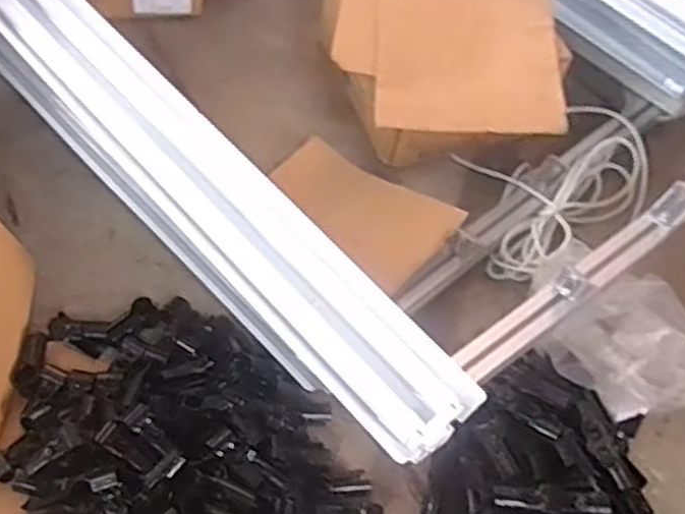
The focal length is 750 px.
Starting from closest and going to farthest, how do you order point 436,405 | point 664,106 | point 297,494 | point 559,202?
1. point 436,405
2. point 297,494
3. point 559,202
4. point 664,106

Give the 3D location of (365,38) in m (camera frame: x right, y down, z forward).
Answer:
(0.025, -0.308, 1.202)

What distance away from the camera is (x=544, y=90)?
3.796 ft

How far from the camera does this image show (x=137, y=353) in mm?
941

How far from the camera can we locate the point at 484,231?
3.725ft

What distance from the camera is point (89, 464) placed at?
2.727 ft

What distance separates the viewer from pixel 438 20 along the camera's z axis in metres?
1.242

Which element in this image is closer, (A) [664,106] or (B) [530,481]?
(B) [530,481]

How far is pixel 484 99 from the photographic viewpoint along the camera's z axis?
1.145 meters

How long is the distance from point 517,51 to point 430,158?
18.4 cm

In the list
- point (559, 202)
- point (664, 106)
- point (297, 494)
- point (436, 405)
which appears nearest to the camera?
point (436, 405)

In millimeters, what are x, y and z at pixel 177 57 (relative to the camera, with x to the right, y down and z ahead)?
(-287, -328, 1333)

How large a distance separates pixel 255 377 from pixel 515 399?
13.04 inches

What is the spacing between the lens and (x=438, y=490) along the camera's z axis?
0.905 m

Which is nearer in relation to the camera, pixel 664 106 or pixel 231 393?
pixel 231 393

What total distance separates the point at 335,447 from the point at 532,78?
1.970ft

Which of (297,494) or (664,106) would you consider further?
(664,106)

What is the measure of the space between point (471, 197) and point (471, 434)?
0.420 m

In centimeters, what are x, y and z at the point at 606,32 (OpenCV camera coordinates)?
(40.0, -33.3, 134.1)

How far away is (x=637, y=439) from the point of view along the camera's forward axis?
1006 millimetres

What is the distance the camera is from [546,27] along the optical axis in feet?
4.099

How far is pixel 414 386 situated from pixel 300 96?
67.5 cm

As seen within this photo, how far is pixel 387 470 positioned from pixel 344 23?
67.9cm
